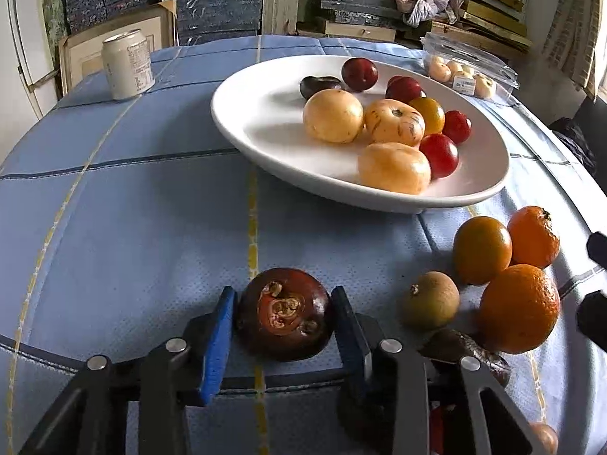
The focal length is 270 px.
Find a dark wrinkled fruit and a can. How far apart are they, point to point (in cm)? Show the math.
Dark wrinkled fruit: pixel (282, 315), depth ~ 10.4 cm
Can: pixel (126, 52), depth ~ 24.1 cm
Offset in the image plane ~ 30.8 cm
Depth offset = 24.1 - 10.4 = 13.7 cm
Distance = sqrt(offset in the image plane**2 + depth offset**2) = sqrt(30.8**2 + 13.7**2) = 33.7 cm
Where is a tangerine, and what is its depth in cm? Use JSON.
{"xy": [509, 322], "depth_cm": 9.0}
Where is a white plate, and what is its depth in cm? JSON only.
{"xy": [257, 107], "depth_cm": 22.9}
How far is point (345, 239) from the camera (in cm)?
15.2
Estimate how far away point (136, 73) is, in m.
0.27
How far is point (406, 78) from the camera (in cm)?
21.6
